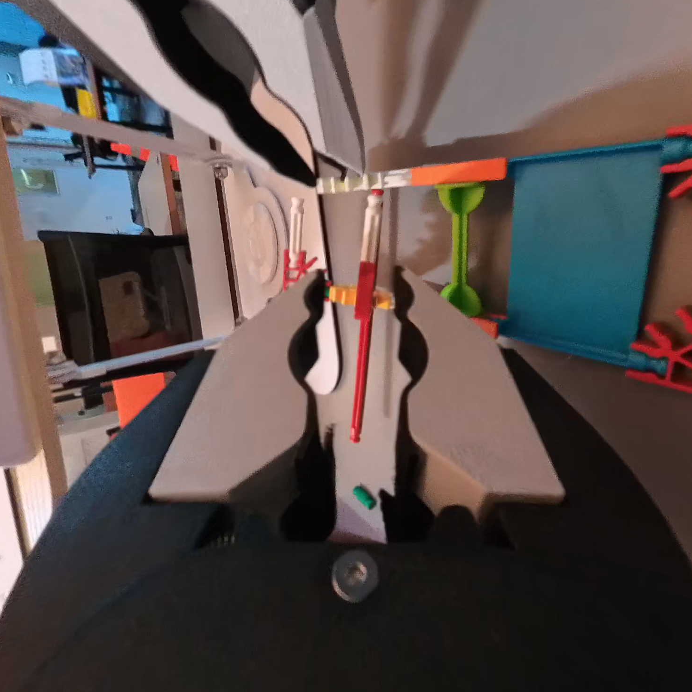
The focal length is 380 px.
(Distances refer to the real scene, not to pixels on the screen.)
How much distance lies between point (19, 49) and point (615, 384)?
636.7 centimetres

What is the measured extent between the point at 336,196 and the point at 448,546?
19.8 centimetres

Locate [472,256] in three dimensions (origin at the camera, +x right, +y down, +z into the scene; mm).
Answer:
(51, -37, 145)

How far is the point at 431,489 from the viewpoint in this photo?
72mm

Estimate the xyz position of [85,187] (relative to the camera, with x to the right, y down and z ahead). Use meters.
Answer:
(-3.368, -2.111, 4.908)

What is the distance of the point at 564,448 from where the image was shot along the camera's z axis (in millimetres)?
70

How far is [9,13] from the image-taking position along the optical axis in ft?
12.589

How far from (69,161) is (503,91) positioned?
636.2 centimetres

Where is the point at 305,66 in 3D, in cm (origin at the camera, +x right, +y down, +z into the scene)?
(-1.1, -8.0, 10.0)

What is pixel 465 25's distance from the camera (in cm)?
12.5

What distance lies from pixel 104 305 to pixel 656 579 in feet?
4.236

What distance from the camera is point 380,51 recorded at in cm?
16.1

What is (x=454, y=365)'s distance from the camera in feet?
0.289

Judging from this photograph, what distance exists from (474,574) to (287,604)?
0.024m

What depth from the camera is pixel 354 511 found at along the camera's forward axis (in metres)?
0.269

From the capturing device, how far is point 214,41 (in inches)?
4.93

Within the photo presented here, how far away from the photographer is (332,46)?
100 millimetres
